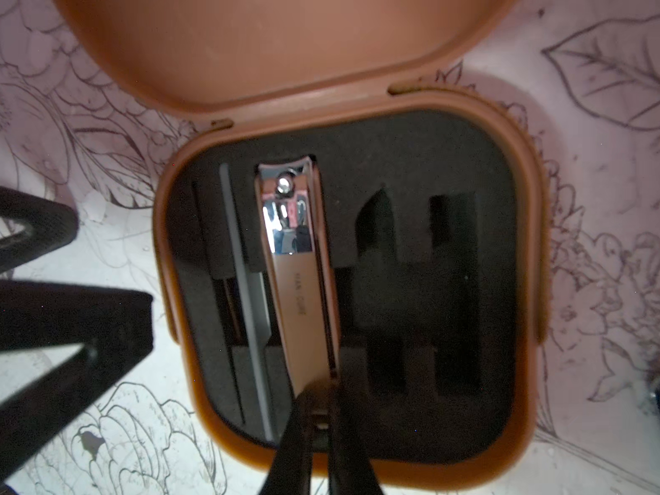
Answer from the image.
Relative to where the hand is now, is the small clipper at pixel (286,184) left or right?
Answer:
left
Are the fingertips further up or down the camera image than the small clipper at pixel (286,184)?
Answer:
down
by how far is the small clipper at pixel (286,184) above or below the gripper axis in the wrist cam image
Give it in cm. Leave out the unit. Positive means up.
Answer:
+6.6
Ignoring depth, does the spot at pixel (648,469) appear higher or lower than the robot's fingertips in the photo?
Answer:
lower
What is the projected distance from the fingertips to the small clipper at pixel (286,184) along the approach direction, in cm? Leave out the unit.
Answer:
1.7
